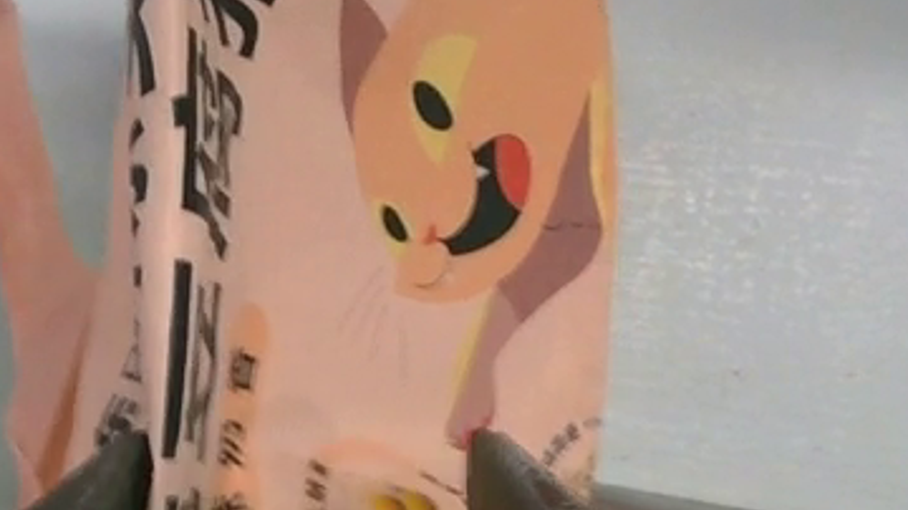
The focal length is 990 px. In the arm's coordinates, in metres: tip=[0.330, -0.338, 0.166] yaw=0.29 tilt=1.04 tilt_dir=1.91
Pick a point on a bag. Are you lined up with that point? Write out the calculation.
Bag: at (356, 271)
Spot straight below the gripper: (323, 451)
Error right in the image ≈ 0.007 m
Error up in the image ≈ 0.032 m
Image right, in the arm's axes = (cos(yaw), sin(yaw)) = (cos(0.29), sin(0.29)) = (0.958, 0.286)
Image up, in the arm's axes = (-sin(yaw), cos(yaw)) = (-0.286, 0.958)
Move = error right · image right + error up · image up = 0.007 · (0.958, 0.286) + 0.032 · (-0.286, 0.958) = (-0.002, 0.033) m
Target = tip + move = (0.330, -0.338) + (-0.002, 0.033) = (0.328, -0.305) m
Length of the move = √((-0.002)² + 0.033²) = 0.033 m
Lined up (within 0.02 m)? 0.033 ≥ 0.02, so no
